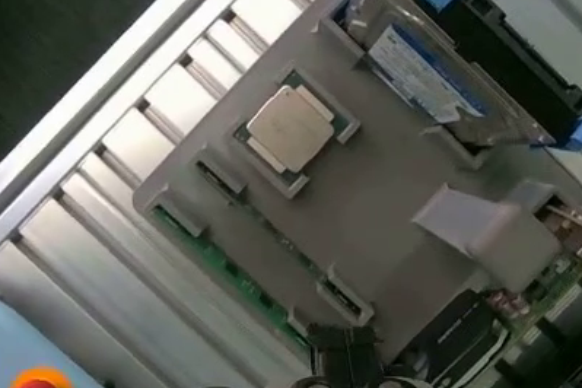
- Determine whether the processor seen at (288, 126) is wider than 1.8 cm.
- yes
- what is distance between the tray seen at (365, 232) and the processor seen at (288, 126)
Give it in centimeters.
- about 8.5 cm
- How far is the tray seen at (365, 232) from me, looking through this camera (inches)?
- about 14.6 in
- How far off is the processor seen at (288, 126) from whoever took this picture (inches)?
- about 13.9 in
